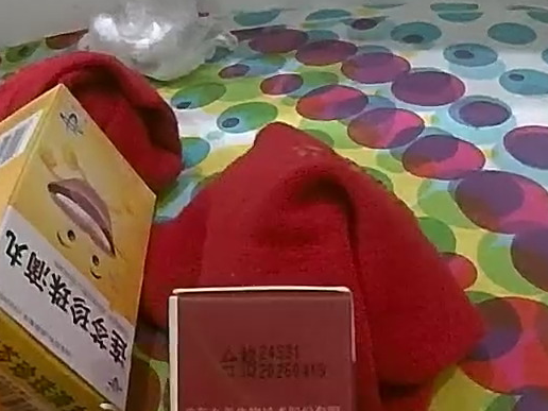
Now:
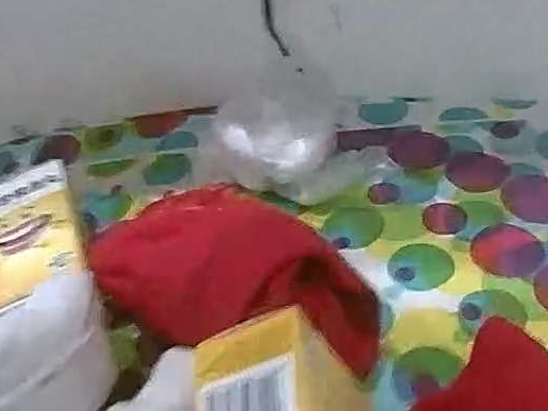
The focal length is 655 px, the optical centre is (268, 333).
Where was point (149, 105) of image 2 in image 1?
[61, 26]
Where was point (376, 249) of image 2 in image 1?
[211, 107]
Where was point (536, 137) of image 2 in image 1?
[393, 27]
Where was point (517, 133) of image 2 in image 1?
[376, 25]
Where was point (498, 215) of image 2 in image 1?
[333, 79]
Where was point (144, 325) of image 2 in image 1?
out of view
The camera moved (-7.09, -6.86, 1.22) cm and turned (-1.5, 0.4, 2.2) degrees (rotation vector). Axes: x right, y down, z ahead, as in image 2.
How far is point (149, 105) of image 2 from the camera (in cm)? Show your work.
Match in image 1: (61, 26)
Lens distortion: too large to triangulate
Depth by eye ≈ 33.7 cm
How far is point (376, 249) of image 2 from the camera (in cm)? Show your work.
Match in image 1: (211, 107)
Lens distortion: too large to triangulate
Depth by eye ≈ 24.9 cm
